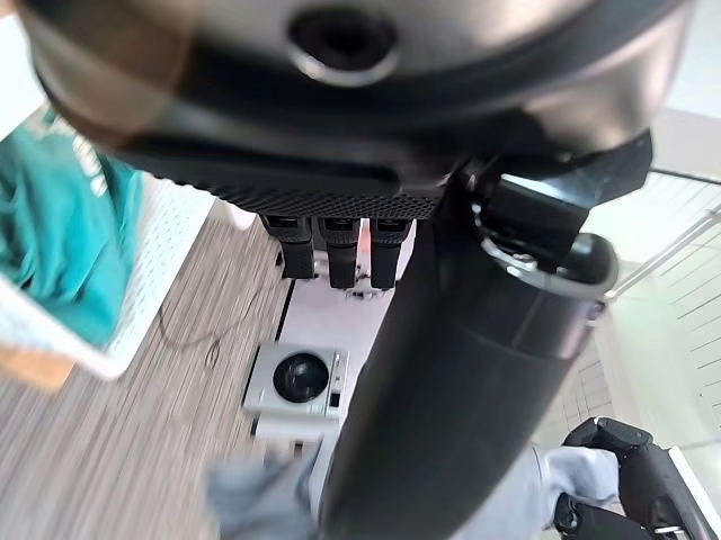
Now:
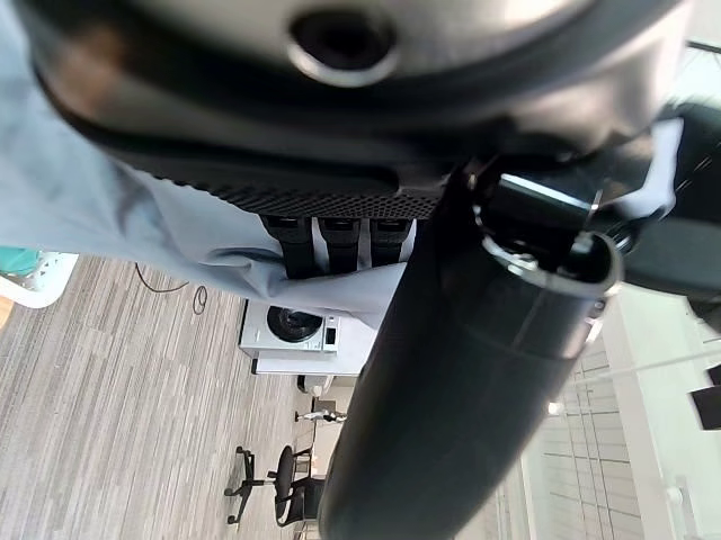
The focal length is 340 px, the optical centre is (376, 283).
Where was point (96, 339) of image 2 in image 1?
[113, 392]
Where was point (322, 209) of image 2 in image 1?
on the gripper
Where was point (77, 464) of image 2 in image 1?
[73, 522]
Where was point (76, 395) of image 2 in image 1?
[84, 448]
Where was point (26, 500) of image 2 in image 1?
out of view
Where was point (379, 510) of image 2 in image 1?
on the gripper
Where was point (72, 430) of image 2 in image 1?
[75, 485]
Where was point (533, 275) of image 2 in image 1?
on the gripper
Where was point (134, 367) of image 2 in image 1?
[142, 423]
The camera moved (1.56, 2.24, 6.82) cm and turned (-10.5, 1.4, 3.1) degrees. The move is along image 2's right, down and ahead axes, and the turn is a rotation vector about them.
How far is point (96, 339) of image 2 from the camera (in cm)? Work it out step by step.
In image 1: (113, 392)
Lens distortion: small
Corrected for the turn = (113, 392) rotated by (10.5, -1.4, -3.1) degrees = (116, 341)
Shift in x = 116 - 96 = 20 px
Pixels from centre = 116 - 376 = -260 px
Depth = (focal length * move right - pixels from centre * move ahead) / shift = (340 * 1.56 - (-260) * 6.82) / 20 = (530.4 - (-1773.2)) / 20 = 2303.6 / 20 = 115.2 cm
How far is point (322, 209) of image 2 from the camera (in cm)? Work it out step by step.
In image 1: it moves with the camera, so can't triangulate
Depth ~ 8.6 cm
